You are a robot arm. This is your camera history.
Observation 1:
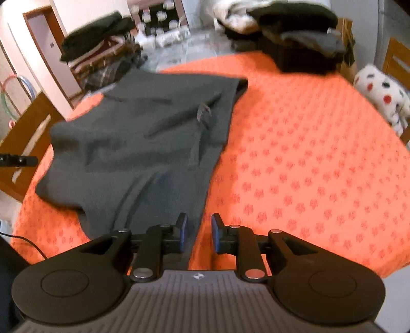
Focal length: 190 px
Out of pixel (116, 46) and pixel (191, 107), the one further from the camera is pixel (116, 46).
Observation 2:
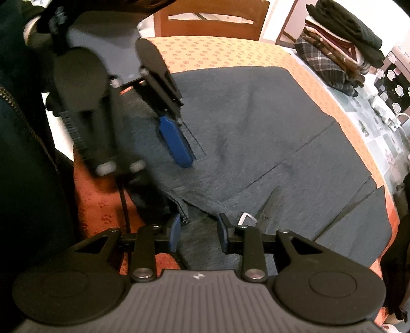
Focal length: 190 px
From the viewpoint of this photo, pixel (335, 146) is 26.3 cm away.
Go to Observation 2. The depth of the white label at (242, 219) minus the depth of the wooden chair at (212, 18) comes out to -29.8 cm.
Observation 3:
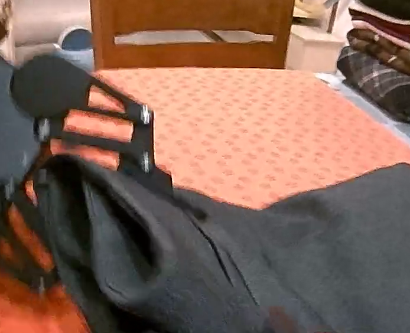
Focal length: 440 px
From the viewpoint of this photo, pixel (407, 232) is 32.3 cm away.
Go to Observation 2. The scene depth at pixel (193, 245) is 18.0 cm.
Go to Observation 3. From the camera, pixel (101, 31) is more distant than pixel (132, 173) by 51.0 cm.
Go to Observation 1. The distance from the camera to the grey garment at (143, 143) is 27.4 cm.
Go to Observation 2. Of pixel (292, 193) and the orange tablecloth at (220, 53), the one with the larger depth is the orange tablecloth at (220, 53).
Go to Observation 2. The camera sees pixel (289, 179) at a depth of 22.9 cm.
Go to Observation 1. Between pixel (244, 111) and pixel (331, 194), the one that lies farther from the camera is pixel (244, 111).
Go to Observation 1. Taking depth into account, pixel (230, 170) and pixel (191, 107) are 12.9 cm apart.
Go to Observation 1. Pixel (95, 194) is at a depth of 22.9 cm.
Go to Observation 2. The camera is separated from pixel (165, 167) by 21.2 cm.
